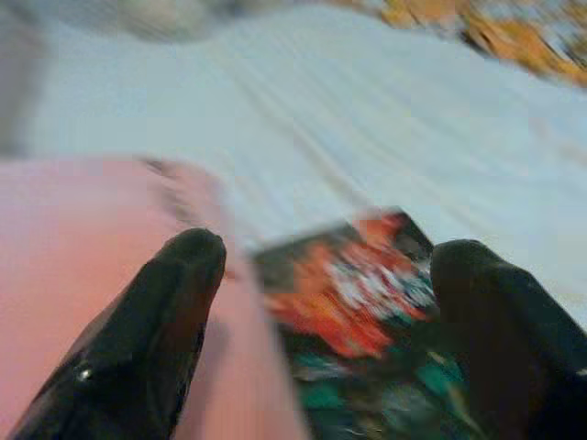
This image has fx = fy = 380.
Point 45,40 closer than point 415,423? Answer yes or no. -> no
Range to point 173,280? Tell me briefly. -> Looks like 7.1 cm.
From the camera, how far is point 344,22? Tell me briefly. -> Point 344,22 sits about 80.8 cm away.
